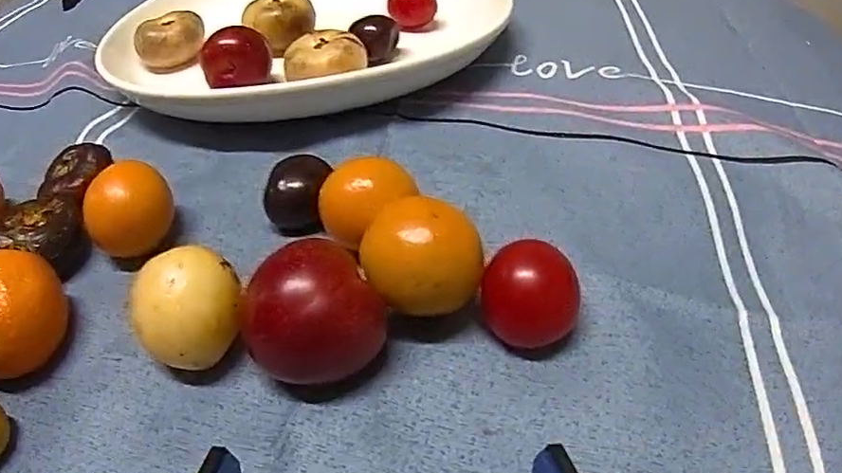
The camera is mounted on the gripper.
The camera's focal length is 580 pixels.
**If this photo were printed on thin paper and viewed from the back against a light, which side would the pale yellow fruit at column 185, row 296 be on, left or right?
(a) left
(b) right**
(b)

**To lose sight of the pale yellow fruit at column 185, row 296 as quickly as possible by panning, which way should the camera go, left or right?
(a) left
(b) right**
(b)

